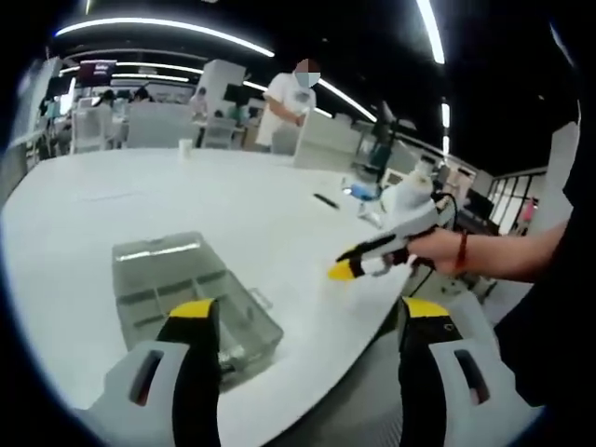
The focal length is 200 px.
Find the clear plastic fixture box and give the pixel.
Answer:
(191, 296)

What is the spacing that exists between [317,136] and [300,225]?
2.805ft

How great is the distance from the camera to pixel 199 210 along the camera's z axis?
428 millimetres

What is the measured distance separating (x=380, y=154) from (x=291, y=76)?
3.825 feet

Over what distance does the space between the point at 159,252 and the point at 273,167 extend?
0.865 metres

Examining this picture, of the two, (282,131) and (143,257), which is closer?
(143,257)

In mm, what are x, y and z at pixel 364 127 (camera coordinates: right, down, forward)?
(1616, -2496, 4935)

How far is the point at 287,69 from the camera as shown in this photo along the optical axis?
4.034m

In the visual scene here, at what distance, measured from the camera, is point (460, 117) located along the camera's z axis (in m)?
2.927

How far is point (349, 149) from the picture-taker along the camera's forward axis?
1497 millimetres

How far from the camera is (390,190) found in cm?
24.8

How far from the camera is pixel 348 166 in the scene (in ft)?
5.244

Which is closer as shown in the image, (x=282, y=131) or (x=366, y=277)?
(x=366, y=277)

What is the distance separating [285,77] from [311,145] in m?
0.792

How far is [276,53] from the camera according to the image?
328.5 centimetres

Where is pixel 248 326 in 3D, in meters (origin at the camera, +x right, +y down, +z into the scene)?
(-0.075, 0.142, 0.221)

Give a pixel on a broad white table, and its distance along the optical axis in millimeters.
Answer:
[140,191], 398 millimeters

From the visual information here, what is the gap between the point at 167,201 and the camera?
0.410 m
